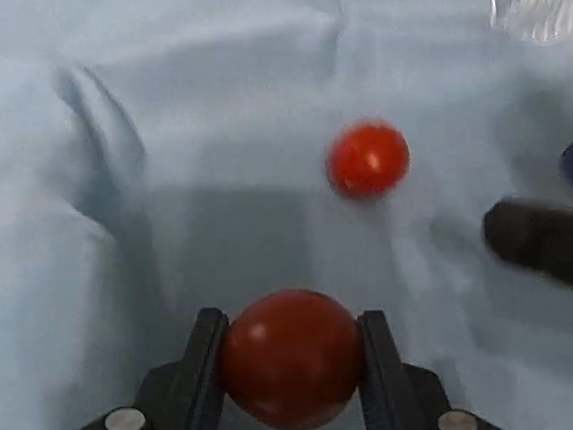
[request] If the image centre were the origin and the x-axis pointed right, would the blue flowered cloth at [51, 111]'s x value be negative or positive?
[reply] Negative.
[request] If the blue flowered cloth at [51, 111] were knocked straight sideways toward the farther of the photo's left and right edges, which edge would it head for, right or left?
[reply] Right.
